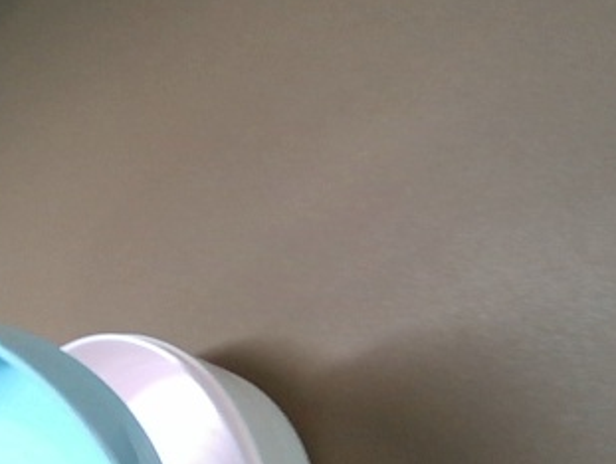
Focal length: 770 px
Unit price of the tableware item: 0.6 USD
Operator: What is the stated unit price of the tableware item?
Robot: The stated unit price of the tableware item is 0.6 USD.
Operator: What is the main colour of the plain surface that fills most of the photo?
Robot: Brown
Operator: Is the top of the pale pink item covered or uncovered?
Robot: Uncovered
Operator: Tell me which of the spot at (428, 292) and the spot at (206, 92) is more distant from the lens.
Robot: The spot at (206, 92)
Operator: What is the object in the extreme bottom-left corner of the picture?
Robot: It is a light blue, rounded object with a curved rim, resembling a bowl or cup.
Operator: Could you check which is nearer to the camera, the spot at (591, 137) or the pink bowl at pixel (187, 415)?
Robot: The spot at (591, 137)
